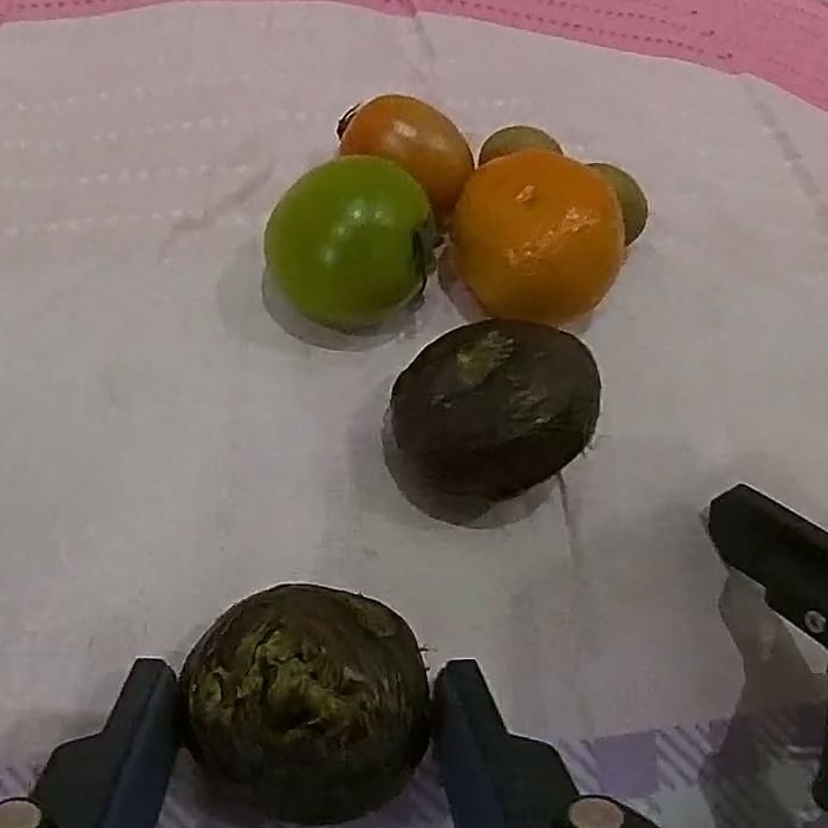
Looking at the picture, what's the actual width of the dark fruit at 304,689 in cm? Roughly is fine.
4 centimeters
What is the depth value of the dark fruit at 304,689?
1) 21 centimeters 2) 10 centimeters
2
